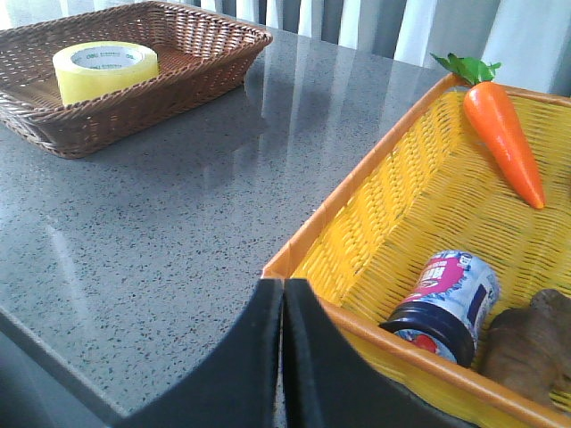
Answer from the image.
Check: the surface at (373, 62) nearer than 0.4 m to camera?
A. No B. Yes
A. No
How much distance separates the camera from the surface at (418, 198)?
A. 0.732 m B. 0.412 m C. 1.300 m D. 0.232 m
B. 0.412 m
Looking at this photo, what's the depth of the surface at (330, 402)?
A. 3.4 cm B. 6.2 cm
B. 6.2 cm
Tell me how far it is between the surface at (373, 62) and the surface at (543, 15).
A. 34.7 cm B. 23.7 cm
B. 23.7 cm
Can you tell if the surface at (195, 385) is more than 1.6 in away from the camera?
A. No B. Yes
B. Yes
